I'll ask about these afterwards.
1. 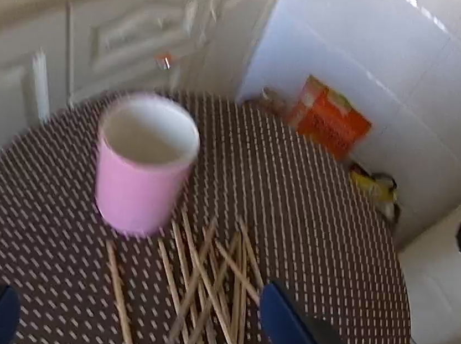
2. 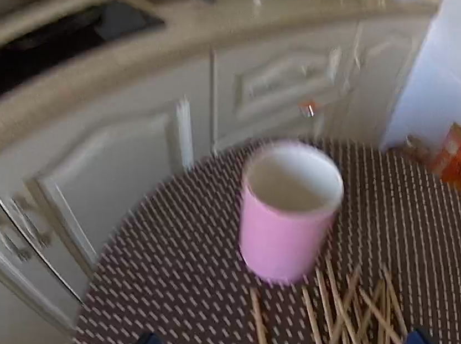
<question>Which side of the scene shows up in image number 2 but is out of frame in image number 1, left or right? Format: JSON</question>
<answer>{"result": "left"}</answer>
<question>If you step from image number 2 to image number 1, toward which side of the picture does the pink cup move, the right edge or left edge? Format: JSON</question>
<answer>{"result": "left edge"}</answer>
